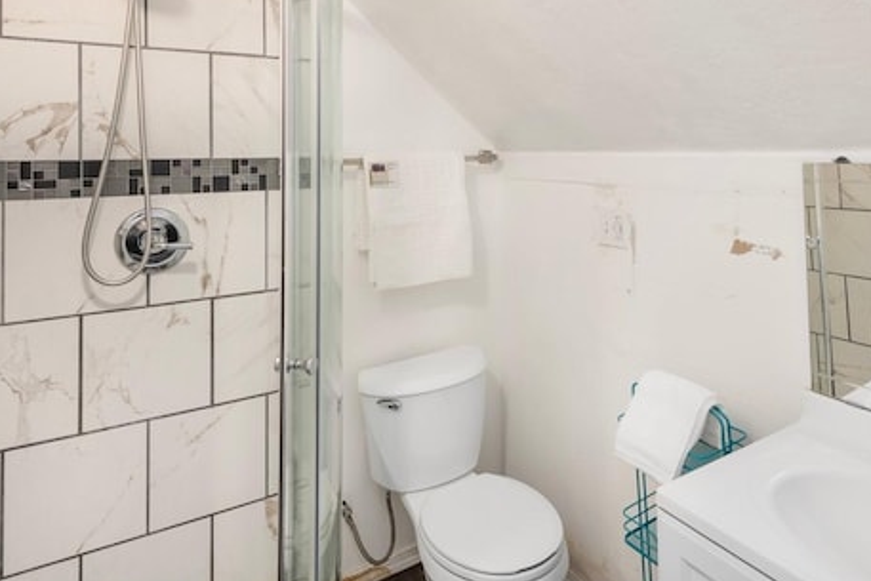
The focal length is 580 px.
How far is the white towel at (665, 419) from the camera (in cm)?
134.5
